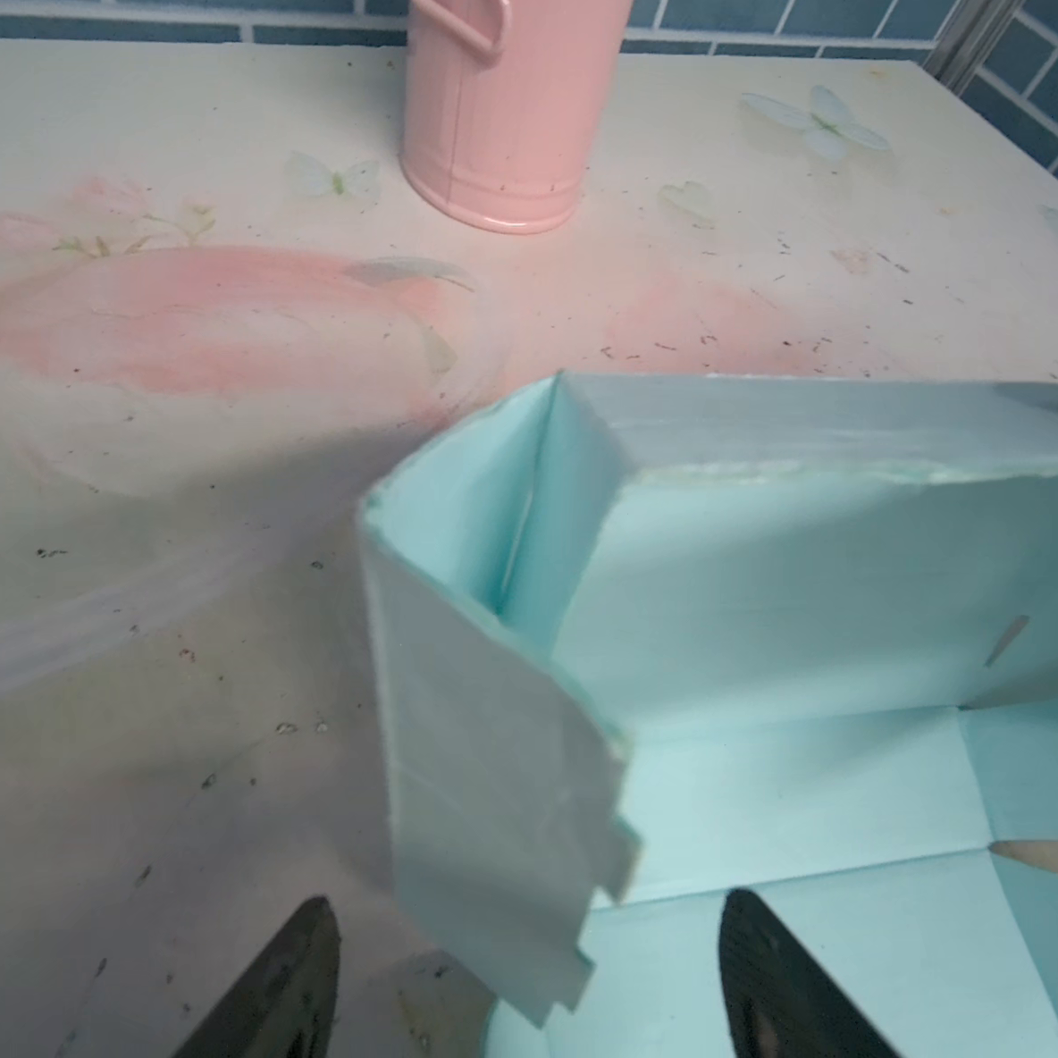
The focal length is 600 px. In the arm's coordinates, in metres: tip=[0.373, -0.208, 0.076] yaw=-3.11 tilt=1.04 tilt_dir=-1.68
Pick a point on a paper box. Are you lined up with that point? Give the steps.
Paper box: at (879, 650)
Going straight down, the gripper lands at: (520, 920)
Offset right in the picture ≈ 0.109 m
Offset up in the picture ≈ 0.064 m
Picture right, in the arm's axes = (cos(yaw), sin(yaw)) = (cos(-3.11), sin(-3.11)) = (-1.000, -0.032)
Picture up, in the arm's axes = (-sin(yaw), cos(yaw)) = (0.032, -1.000)
Move = offset right × picture right + offset up × picture up = 0.109 × (-1.000, -0.032) + 0.064 × (0.032, -1.000) = (-0.107, -0.067) m
New position = tip + move = (0.373, -0.208) + (-0.107, -0.067) = (0.266, -0.275) m
Length of the move = √((-0.107)² + (-0.067)²) = 0.126 m
Lined up (within 0.02 m)? 0.126 ≥ 0.02, so no
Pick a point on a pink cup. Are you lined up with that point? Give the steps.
Pink cup: at (509, 50)
Going straight down, the gripper lands at: (520, 920)
Offset right in the picture ≈ -0.003 m
Offset up in the picture ≈ 0.280 m
Picture right, in the arm's axes = (cos(yaw), sin(yaw)) = (cos(-3.11), sin(-3.11)) = (-1.000, -0.032)
Picture up, in the arm's axes = (-sin(yaw), cos(yaw)) = (0.032, -1.000)
Move = offset right × picture right + offset up × picture up = -0.003 × (-1.000, -0.032) + 0.280 × (0.032, -1.000) = (0.012, -0.280) m
New position = tip + move = (0.373, -0.208) + (0.012, -0.280) = (0.385, -0.488) m
Length of the move = √(0.012² + (-0.280)²) = 0.280 m
Lined up (within 0.02 m)? 0.280 ≥ 0.02, so no
